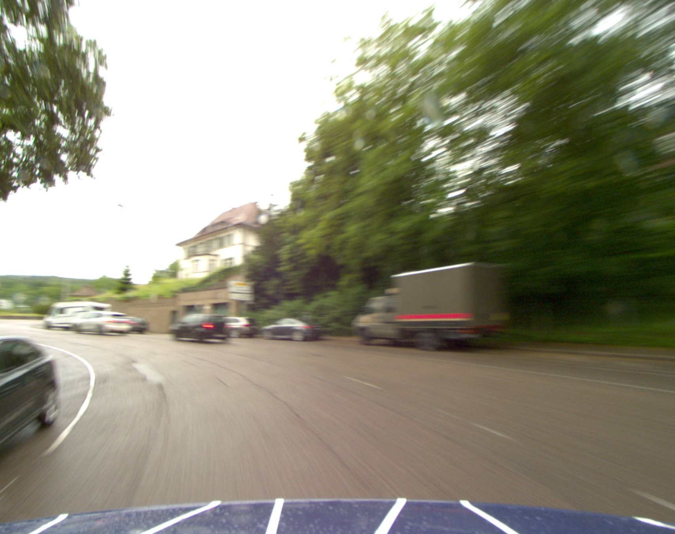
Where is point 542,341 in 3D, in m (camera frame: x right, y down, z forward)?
(7.63, 2.92, 14.91)

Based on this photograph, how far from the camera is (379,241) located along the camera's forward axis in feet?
54.8

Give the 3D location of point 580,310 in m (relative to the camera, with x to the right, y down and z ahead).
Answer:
(8.98, 1.74, 15.15)

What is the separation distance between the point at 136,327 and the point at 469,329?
25.6 metres

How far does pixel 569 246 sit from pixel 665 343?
157 inches

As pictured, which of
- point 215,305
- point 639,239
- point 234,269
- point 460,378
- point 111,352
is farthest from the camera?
point 234,269

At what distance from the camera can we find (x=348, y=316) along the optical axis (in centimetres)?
2283

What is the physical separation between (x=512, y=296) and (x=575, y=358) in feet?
12.8

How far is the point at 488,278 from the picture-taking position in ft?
44.6

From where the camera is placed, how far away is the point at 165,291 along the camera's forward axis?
3691 cm

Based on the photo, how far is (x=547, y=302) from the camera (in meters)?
16.9

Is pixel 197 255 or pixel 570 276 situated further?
pixel 197 255

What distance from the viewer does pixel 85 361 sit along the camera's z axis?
11103mm

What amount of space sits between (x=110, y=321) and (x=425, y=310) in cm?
1939

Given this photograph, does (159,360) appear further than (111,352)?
No

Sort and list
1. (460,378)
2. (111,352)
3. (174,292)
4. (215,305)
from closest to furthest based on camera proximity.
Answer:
(460,378)
(111,352)
(215,305)
(174,292)

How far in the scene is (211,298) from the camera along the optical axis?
3096 cm

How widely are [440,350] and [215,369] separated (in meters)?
8.15

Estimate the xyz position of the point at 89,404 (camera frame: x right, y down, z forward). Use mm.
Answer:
(-4892, 2664, 6162)

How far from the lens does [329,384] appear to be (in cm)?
776

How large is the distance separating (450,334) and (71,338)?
1980 centimetres

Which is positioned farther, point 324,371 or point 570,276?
point 570,276

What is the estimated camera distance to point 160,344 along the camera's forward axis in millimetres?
16179
